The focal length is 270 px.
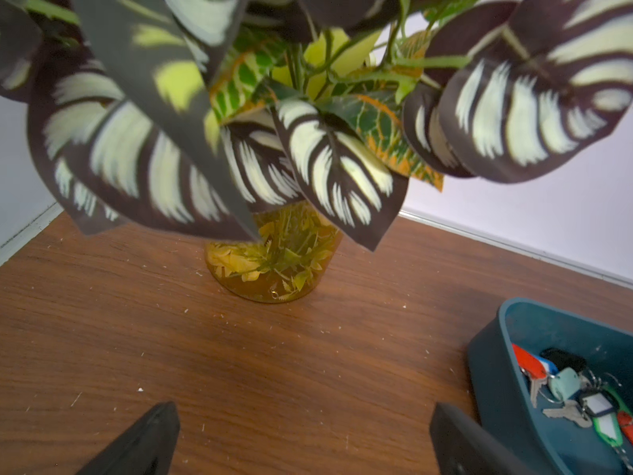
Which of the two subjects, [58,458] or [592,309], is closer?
[58,458]

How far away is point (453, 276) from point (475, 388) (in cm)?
15.9

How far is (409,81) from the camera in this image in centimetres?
10.6

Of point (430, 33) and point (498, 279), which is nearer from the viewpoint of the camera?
point (430, 33)

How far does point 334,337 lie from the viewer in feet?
0.893

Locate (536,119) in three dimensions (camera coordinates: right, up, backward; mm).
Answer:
(77, 39, -102)

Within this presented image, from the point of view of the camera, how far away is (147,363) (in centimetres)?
20.6

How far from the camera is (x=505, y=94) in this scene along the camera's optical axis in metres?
0.098

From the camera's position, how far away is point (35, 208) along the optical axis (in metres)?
0.286

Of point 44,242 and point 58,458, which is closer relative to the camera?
point 58,458

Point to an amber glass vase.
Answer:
(275, 267)

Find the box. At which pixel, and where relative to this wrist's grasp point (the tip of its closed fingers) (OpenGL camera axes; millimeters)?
(494, 361), offset (166, -48, -154)

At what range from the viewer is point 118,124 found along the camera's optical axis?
59 millimetres

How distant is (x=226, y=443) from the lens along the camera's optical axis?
0.186 meters

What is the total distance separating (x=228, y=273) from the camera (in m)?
0.263

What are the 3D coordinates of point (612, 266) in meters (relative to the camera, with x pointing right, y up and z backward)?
(0.532, -0.050, -0.517)

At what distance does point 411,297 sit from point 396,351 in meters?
0.081

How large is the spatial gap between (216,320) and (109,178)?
0.218m

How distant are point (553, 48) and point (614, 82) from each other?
0.026 metres
